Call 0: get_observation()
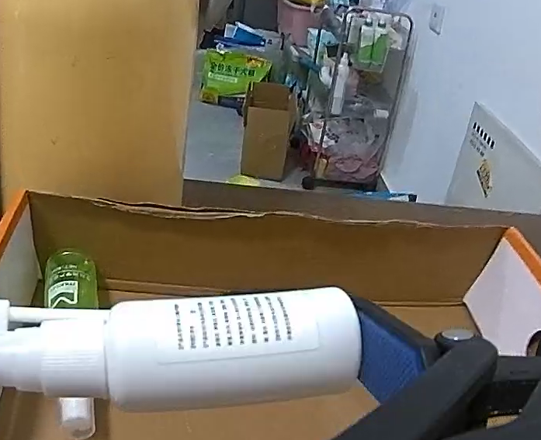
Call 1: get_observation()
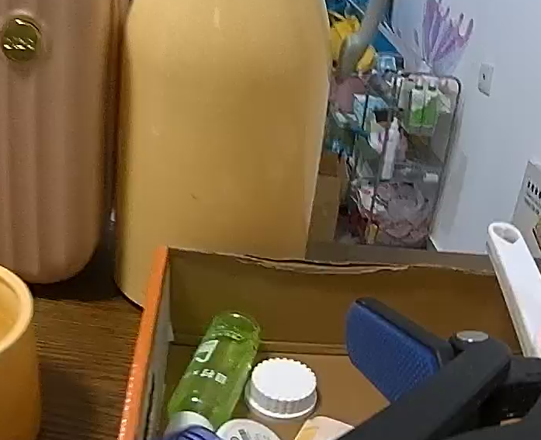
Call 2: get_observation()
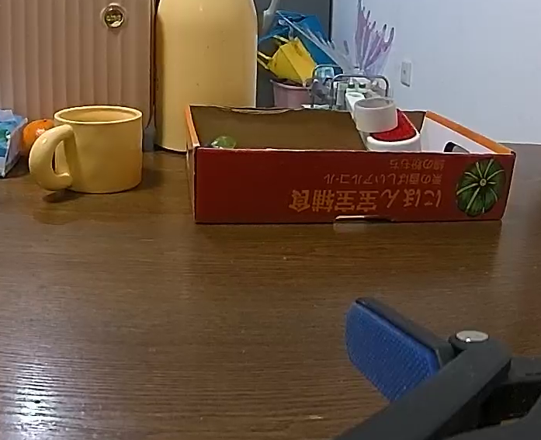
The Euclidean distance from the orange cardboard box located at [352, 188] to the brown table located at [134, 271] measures 22 cm.
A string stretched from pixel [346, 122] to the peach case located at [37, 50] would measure 41 cm.
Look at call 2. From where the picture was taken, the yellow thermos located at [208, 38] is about 71 cm away.
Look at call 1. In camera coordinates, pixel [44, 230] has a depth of 35 cm.
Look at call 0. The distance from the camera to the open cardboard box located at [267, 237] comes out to 36 cm.
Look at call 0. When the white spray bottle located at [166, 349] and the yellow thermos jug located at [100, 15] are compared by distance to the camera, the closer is the white spray bottle.
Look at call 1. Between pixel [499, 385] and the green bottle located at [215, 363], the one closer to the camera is pixel [499, 385].
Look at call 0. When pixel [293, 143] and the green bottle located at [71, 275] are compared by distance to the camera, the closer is the green bottle located at [71, 275].
